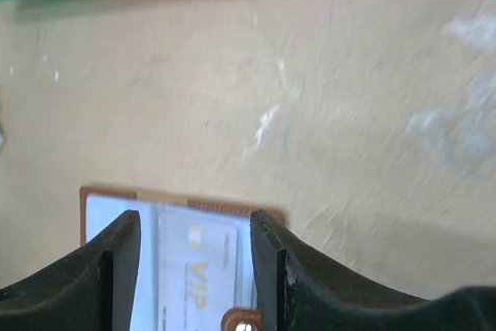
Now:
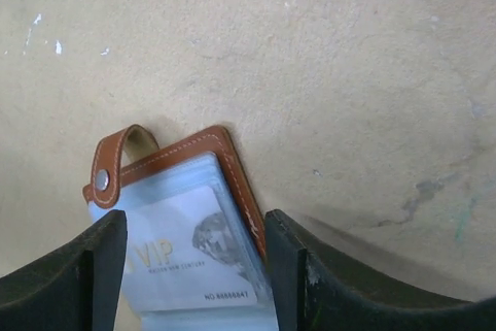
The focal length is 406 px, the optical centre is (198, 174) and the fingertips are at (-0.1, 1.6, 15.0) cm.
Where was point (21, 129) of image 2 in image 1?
[26, 141]
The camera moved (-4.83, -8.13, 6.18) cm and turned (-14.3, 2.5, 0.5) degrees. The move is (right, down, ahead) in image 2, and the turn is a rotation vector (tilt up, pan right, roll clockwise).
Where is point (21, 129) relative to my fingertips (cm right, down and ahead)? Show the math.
Same point in image 1: (26, 141)
Lens distortion: small
With the camera's turn undone = (26, 141) rotated by (14.3, -2.5, -0.5) degrees = (-6, 35)
Shift in y = 35 - 129 = -94 px
Pixels from centre = 35 - 174 = -139 px
Depth = (focal length × move down - pixels from centre × move ahead) / shift = (406 × (-8.13) - (-139) × 6.18) / (-94) = (-3300.78 - (-859.02)) / (-94) = -2441.76 / (-94) = 26.0 cm
Right of the camera = (x - centre x) × depth / focal length = (21 - 198) × 26.0 / 406 = -11.3 cm
Down from the camera = (y - centre y) × depth / focal length = (129 - 174) × 26.0 / 406 = -2.9 cm
Offset = (right, down, depth) - fingertips = (-11.3, -2.9, 26.0) - (-0.1, 1.6, 15.0) = (-11.2, -4.5, 11.0) cm
Would closing now pinch that exact spot? no
